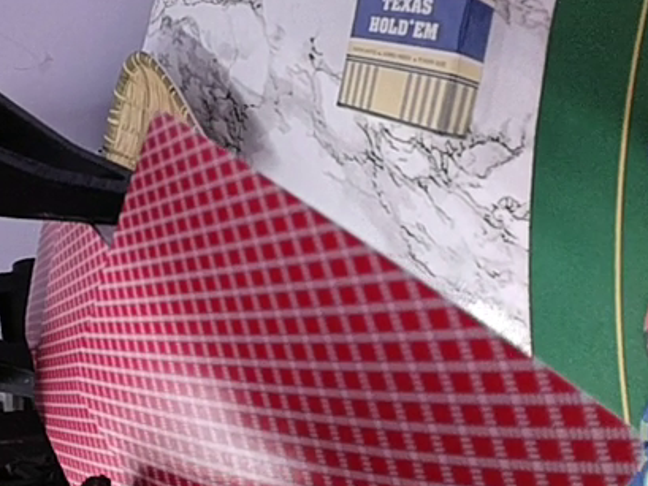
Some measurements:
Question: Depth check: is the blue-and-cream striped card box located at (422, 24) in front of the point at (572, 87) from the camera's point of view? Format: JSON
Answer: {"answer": false}

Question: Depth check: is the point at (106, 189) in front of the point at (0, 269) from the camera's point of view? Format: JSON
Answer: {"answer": true}

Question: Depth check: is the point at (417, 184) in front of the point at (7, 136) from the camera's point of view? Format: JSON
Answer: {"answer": false}

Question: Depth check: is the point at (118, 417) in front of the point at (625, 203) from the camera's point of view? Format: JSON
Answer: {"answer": true}

